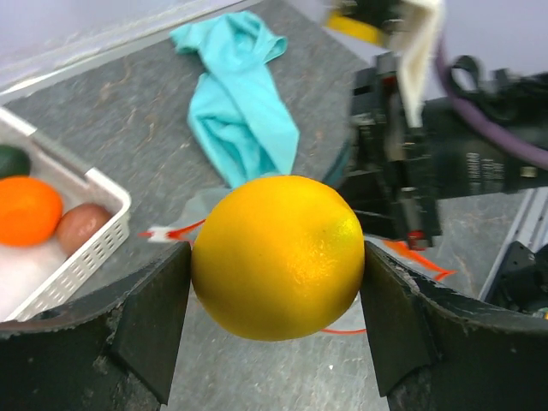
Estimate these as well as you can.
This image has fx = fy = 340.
<question>dist the yellow fruit seen at (x=278, y=253) to the white basket seen at (x=84, y=181) in centimetres?</question>
<answer>35.6 cm</answer>
<question>I'd like to know the width of the yellow fruit seen at (x=278, y=253). I need it in centimetres.</question>
<answer>6.7 cm</answer>
